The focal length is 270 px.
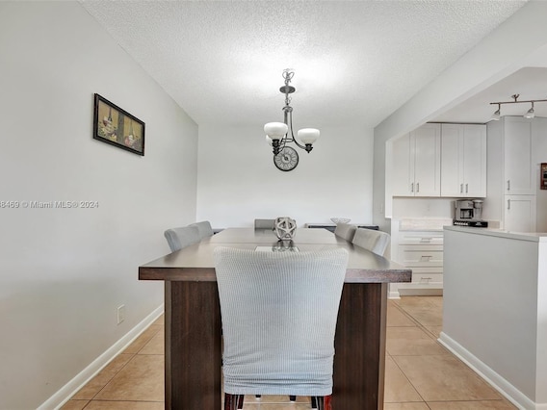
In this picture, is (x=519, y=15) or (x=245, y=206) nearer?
(x=519, y=15)

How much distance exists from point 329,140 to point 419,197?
163 centimetres

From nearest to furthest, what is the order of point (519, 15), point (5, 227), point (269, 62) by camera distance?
point (5, 227), point (519, 15), point (269, 62)

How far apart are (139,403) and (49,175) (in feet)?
4.50

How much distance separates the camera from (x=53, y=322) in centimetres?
154

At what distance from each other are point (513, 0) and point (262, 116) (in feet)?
8.88

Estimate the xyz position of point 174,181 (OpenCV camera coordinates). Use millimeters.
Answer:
(-1195, -287, 3307)

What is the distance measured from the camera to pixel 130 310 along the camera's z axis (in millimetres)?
2309

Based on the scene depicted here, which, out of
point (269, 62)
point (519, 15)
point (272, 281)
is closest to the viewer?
point (272, 281)

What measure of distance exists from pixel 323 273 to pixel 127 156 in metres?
2.03

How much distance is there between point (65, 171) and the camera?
5.28 ft

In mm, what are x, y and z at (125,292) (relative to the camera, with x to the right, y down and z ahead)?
(-1194, 707, 2218)

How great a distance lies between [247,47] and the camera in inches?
80.2

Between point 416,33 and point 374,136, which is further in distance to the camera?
point 374,136

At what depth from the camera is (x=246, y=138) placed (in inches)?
165

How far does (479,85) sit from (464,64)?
0.26 metres

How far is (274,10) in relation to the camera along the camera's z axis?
1.65 m

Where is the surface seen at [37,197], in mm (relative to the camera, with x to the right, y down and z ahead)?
(-1220, -37, 1433)

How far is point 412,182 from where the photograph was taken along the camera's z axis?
3756mm

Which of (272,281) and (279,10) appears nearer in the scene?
(272,281)

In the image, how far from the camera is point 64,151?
159 cm

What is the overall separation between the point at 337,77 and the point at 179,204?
2370 mm

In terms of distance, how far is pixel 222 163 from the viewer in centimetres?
422
